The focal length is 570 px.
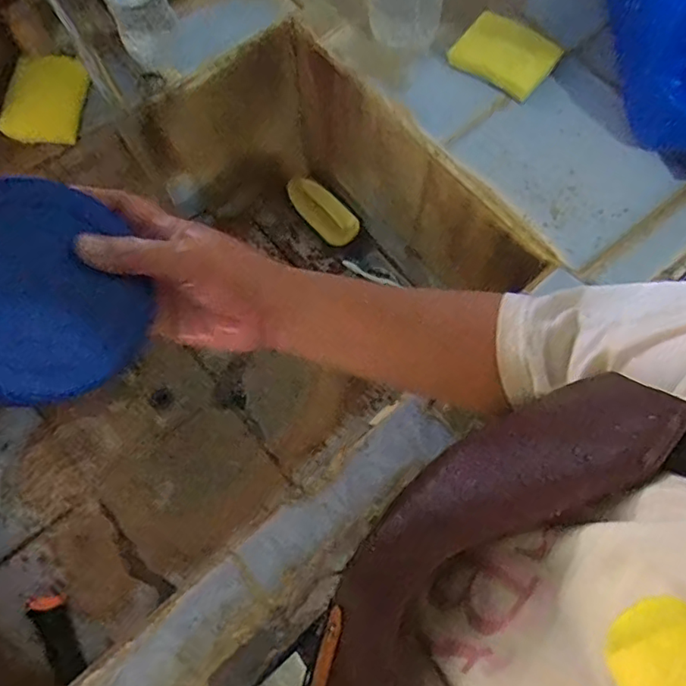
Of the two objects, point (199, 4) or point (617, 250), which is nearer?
point (617, 250)

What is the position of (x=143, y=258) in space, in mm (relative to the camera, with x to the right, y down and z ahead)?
(-113, -49, 327)

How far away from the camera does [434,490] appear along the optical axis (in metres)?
0.32

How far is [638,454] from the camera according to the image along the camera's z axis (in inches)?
9.43

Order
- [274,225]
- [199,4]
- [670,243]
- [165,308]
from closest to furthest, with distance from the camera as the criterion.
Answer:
[165,308] < [670,243] < [199,4] < [274,225]

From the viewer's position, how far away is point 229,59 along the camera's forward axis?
64.4 centimetres

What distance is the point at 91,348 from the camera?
1.099 ft

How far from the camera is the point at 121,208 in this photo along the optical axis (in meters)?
0.37

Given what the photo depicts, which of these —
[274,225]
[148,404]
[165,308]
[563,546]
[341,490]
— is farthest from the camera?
[274,225]

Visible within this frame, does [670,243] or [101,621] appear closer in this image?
[670,243]

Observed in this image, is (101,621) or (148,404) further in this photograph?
(148,404)

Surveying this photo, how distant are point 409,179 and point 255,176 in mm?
289

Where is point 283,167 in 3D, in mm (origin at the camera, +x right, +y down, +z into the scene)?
(-91, -271, 872)

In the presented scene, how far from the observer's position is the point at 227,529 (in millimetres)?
739

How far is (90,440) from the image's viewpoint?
2.568 ft

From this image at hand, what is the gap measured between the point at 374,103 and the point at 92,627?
0.69m

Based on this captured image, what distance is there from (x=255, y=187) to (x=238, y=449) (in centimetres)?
39.1

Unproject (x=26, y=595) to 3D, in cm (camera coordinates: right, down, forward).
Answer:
(-38.3, 30.5, 71.3)

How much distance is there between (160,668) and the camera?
1.430ft

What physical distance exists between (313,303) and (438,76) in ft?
1.27

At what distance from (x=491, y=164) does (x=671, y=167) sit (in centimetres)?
17.9

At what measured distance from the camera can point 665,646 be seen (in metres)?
0.14

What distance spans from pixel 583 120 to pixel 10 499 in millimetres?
832
